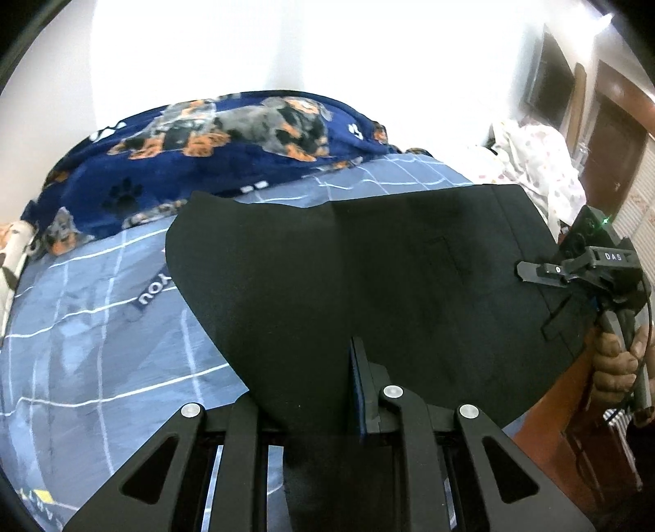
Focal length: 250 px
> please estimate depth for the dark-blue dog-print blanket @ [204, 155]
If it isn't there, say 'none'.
332 mm.
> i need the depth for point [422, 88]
592 mm.
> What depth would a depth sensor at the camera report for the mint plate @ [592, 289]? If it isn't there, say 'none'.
none
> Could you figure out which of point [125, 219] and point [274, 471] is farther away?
Point [125, 219].
